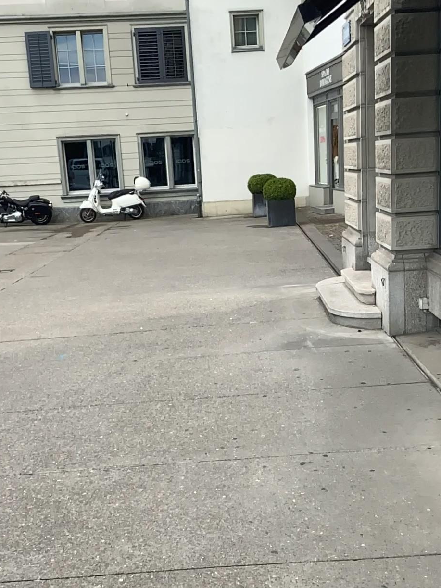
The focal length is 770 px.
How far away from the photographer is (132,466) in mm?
4213

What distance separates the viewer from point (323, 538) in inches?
128

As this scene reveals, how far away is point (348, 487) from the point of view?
3730mm

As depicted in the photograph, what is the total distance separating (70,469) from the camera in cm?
422

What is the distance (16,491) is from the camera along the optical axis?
398 centimetres

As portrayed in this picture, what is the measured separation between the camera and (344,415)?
4752 mm
